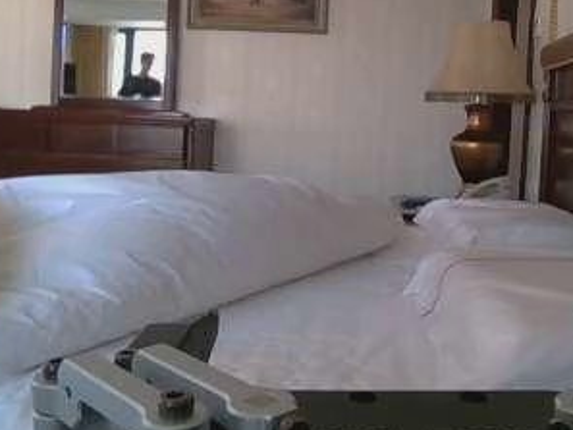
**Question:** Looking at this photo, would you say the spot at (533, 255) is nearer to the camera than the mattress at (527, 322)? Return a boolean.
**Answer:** False

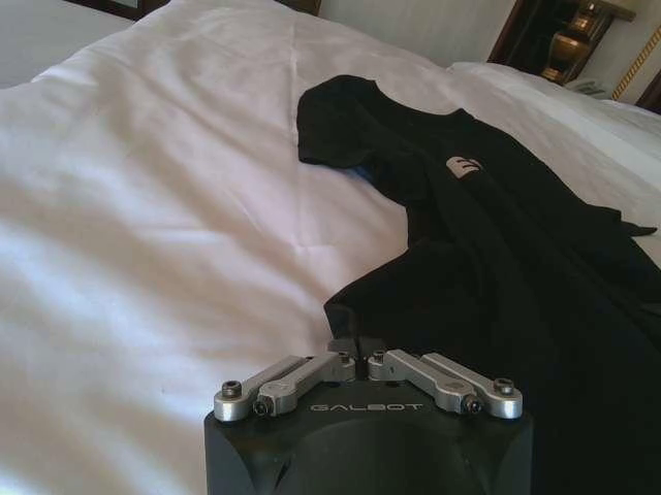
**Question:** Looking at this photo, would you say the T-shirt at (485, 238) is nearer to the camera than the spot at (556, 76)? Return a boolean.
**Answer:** True

